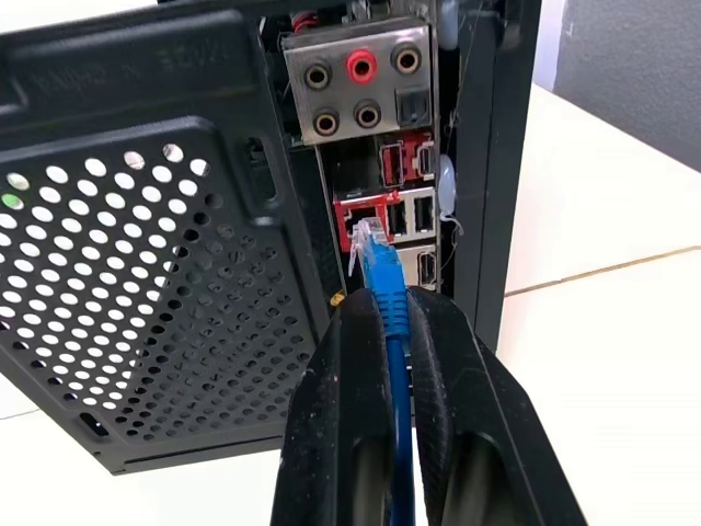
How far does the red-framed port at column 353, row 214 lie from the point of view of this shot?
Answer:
138 millimetres
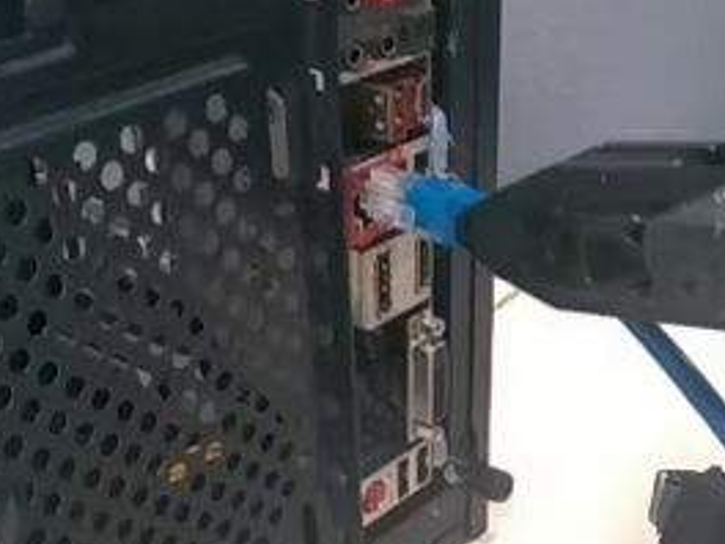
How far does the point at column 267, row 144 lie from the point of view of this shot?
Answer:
224 millimetres
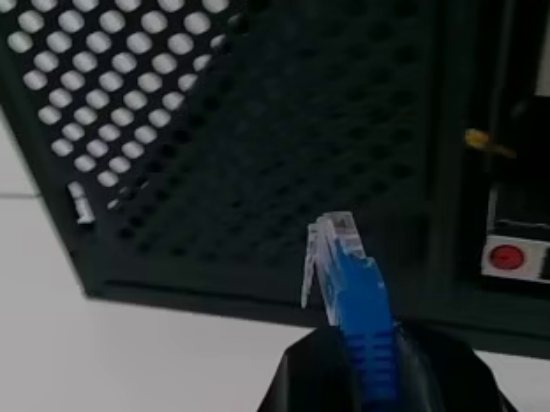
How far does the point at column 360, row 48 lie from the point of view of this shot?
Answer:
156 millimetres
